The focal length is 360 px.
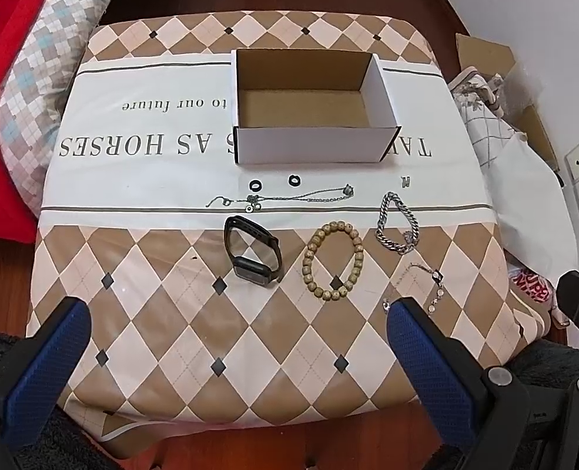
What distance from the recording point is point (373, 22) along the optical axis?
1.749ft

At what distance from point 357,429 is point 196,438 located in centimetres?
35.2

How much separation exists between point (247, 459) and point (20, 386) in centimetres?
77.2

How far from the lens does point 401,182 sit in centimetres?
42.8

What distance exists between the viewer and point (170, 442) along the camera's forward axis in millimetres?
669

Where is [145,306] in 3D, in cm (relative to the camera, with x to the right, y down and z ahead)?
(-14.5, 7.7, 34.6)

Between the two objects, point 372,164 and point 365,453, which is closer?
point 372,164

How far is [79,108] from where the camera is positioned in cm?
41.6

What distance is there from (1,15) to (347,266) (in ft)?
2.354

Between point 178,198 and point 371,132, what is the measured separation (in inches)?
8.90

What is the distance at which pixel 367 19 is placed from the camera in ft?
1.752

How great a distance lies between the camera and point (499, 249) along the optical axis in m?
0.407

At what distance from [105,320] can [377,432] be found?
67.1 cm

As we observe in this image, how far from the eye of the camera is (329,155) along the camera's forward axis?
1.345 ft

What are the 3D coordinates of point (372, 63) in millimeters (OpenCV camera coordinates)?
(112, -212, 410)

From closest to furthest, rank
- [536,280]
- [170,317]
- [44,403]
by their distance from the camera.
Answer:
[44,403], [170,317], [536,280]

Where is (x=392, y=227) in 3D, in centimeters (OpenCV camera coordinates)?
(12.0, -0.7, 40.8)

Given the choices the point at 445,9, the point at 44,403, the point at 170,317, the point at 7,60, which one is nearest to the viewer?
the point at 44,403

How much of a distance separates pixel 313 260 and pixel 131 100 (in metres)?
0.318

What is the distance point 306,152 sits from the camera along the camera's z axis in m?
0.399

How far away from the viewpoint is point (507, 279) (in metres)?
0.394

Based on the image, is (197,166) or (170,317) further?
(197,166)

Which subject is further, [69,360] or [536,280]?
[536,280]
